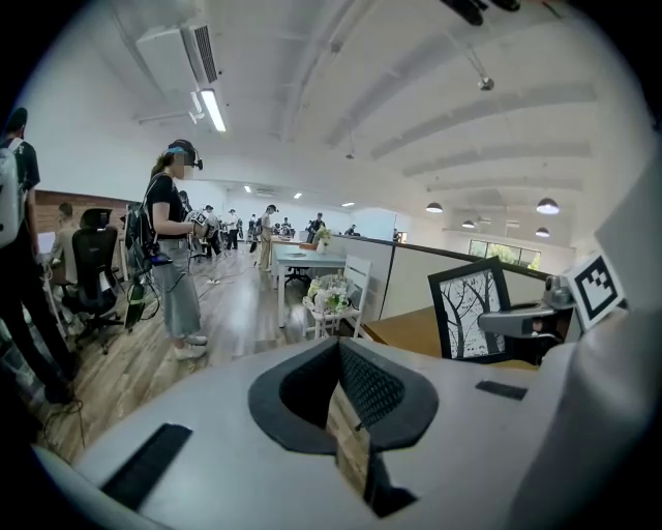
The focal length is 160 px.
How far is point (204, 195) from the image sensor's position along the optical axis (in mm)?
3819

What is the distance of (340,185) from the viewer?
4334 millimetres

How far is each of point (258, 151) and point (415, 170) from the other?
175.73 inches

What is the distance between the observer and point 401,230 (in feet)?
17.798

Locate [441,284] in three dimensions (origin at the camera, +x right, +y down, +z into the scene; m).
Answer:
(0.170, 0.037, 0.219)

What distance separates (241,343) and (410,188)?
6008 millimetres

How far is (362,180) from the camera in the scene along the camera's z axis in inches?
174.07

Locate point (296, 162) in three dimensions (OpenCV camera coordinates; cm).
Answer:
(-100.7, -263.0, 367.7)

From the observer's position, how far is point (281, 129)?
108.19 inches

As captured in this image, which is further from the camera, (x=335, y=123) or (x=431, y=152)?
(x=431, y=152)

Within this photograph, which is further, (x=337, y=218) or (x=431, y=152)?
(x=337, y=218)

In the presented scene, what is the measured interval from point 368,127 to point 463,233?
16.440ft

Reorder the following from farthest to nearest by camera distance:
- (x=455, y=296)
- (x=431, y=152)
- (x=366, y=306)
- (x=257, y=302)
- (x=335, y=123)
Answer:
(x=431, y=152) > (x=335, y=123) > (x=257, y=302) > (x=366, y=306) > (x=455, y=296)

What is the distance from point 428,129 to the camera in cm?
238.8

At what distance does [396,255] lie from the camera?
1163 mm

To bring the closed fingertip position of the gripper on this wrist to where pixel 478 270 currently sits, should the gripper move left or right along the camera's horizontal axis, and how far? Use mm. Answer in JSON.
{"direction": "right", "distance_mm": 206}

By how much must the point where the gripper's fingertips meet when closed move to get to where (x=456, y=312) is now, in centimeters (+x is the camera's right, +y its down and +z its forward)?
(18.0, 2.5, 8.8)

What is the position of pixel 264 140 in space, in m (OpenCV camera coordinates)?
(-1.764, -3.048, 3.160)

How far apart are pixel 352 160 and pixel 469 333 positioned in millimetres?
4946

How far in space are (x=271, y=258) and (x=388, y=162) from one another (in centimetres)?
422.4

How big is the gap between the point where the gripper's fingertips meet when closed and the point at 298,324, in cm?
172.9

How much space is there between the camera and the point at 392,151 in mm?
3521

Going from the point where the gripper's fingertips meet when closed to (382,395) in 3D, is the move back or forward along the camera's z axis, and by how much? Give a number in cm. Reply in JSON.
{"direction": "back", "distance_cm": 4.8}

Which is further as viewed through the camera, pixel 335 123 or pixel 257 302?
pixel 335 123

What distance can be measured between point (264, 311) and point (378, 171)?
4854mm

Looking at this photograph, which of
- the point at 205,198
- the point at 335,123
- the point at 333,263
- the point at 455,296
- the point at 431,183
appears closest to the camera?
the point at 455,296

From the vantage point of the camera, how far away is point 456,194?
4.489 m
